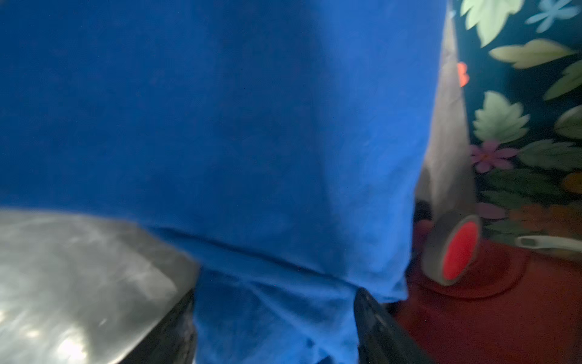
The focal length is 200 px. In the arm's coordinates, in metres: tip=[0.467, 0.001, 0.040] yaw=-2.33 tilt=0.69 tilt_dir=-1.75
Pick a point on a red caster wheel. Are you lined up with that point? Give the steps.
Red caster wheel: at (456, 248)
Spot straight below the gripper: (278, 301)
Offset right in the image: about 0.143 m
Offset up in the image: about -0.001 m
Image right, in the arm's axes = (cos(yaw), sin(yaw)) = (cos(-2.33), sin(-2.33)) = (-0.688, -0.725)
Image up, in the arm's axes = (-sin(yaw), cos(yaw)) = (0.725, -0.688)
Move = offset right * image right + offset up * image up = 0.143 * (-0.688, -0.725) + (-0.001) * (0.725, -0.688) = (-0.099, -0.103) m
Goal = tip + move = (0.467, 0.001) + (-0.099, -0.103) = (0.368, -0.102) m
Distance to move = sqrt((-0.099)^2 + (-0.103)^2) = 0.143 m
Lined up (within 0.02 m)? 0.143 >= 0.02, so no
